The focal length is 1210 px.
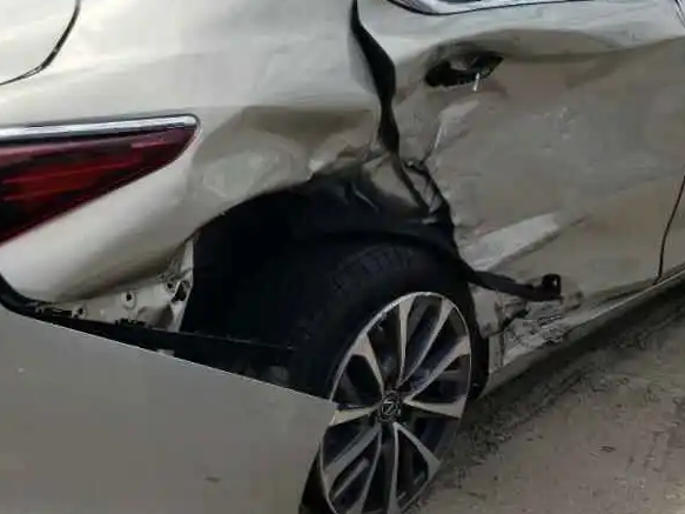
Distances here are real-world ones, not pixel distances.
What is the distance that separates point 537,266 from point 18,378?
165 centimetres

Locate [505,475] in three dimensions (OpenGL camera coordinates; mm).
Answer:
(417, -565, -3253)

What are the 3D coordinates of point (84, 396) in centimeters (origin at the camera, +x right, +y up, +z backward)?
(-42, -23, -194)

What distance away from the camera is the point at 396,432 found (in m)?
2.82

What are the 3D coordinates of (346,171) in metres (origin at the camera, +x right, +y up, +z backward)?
(0.01, 0.18, -2.49)

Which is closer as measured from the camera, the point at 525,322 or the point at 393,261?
the point at 393,261

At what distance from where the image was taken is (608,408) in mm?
3662

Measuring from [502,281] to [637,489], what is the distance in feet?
2.16

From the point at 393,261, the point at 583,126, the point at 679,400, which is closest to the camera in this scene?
the point at 393,261

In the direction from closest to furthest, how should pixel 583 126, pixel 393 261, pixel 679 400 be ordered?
pixel 393 261, pixel 583 126, pixel 679 400

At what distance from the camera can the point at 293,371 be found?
238cm

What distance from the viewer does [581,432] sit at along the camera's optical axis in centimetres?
351

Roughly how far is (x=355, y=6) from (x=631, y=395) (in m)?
1.76

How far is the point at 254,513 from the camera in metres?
2.23

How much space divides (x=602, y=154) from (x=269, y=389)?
140cm

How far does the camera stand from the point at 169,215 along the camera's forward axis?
205 cm

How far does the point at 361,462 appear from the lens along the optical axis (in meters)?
2.76

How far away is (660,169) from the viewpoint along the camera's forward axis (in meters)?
3.52

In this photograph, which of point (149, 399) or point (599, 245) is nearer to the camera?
point (149, 399)

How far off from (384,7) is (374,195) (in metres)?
0.40

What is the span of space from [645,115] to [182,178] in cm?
173

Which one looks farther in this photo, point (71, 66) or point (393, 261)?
point (393, 261)

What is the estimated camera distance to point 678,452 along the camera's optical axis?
3444 mm
